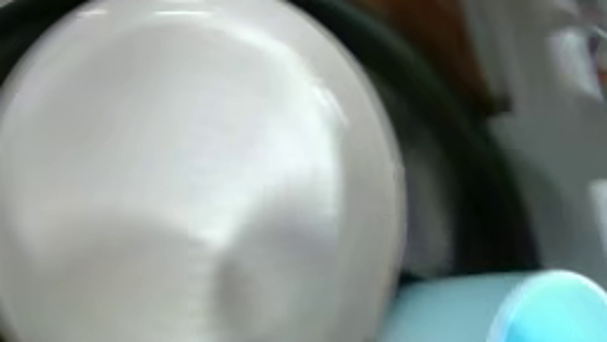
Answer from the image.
From the viewpoint of this photo, the point at (324, 317) is 35.3 cm away.
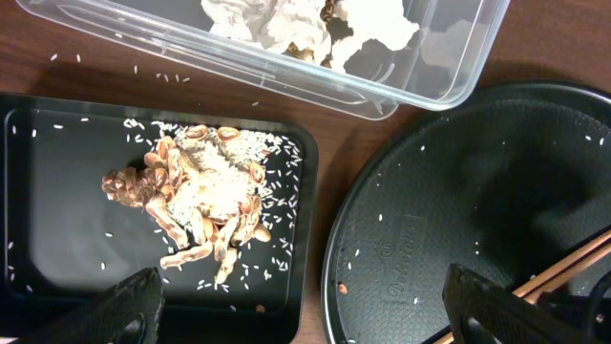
From the viewpoint of this photo, the point at (99, 52) is 25.5 cm away.
